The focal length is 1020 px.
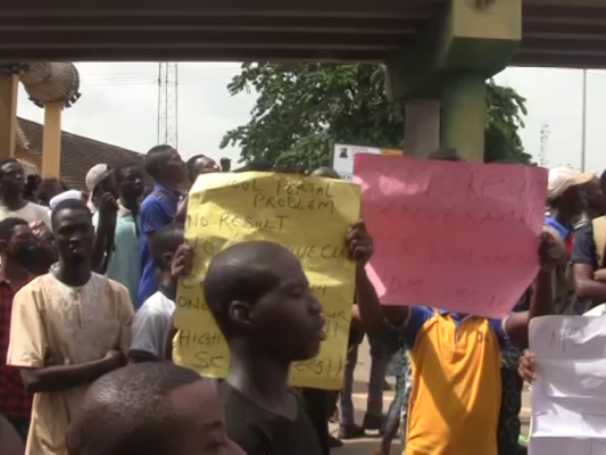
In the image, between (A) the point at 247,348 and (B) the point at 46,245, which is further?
(B) the point at 46,245

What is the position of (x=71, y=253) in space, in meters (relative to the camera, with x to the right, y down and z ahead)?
(-0.96, 0.11, 4.23)

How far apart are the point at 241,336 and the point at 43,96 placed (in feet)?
84.2

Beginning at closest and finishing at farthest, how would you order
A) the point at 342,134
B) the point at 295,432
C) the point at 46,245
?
the point at 295,432 → the point at 46,245 → the point at 342,134

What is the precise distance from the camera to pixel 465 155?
10404 mm

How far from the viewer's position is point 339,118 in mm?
21574

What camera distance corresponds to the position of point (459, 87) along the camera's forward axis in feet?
34.3

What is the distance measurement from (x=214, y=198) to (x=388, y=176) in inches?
27.7

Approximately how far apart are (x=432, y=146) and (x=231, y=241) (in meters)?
8.41

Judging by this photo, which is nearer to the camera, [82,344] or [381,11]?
[82,344]

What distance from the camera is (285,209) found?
3.22 m

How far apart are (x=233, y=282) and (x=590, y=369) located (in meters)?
1.71

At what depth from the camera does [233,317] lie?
2380 mm

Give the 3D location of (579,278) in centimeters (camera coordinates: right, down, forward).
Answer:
(143, 26, 525)

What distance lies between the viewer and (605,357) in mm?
3568

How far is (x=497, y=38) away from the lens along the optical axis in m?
9.56

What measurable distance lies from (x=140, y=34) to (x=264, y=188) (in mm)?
8840

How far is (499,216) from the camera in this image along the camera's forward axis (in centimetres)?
359

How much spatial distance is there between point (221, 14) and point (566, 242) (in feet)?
19.4

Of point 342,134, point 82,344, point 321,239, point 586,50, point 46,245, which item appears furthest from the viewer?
point 342,134

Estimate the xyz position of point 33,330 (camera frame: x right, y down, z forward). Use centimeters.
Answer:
(-107, 41, 406)

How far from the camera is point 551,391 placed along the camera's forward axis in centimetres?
358

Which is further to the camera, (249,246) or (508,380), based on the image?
(508,380)
